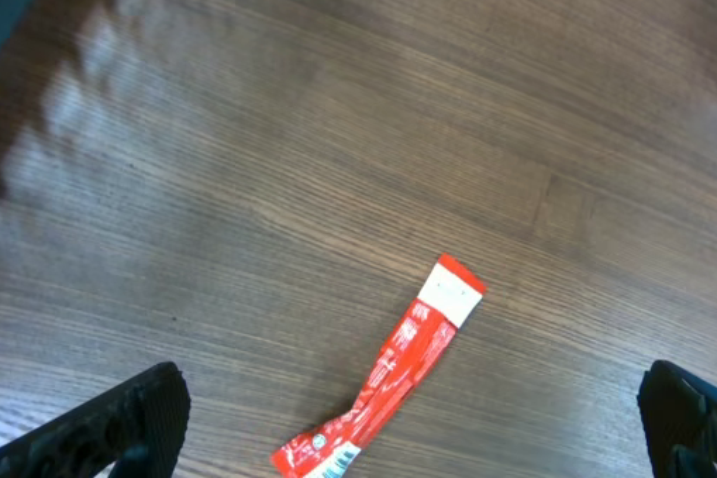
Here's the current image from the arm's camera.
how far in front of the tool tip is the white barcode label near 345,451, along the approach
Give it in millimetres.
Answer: 93 millimetres
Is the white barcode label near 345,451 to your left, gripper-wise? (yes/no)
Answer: yes
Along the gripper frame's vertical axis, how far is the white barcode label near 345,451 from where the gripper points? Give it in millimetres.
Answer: down: 141 millimetres
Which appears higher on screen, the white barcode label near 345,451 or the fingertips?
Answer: the fingertips
